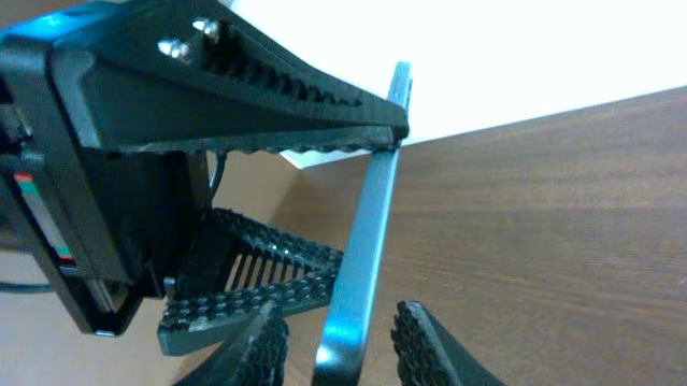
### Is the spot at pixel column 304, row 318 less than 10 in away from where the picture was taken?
No

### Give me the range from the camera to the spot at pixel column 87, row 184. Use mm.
Around 81 mm

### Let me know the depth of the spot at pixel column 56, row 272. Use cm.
Around 10.2 cm

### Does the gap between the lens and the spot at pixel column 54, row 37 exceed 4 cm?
Yes

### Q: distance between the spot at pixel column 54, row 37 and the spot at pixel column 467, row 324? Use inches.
Around 15.0 in

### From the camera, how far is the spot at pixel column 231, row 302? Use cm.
Around 13.4 cm

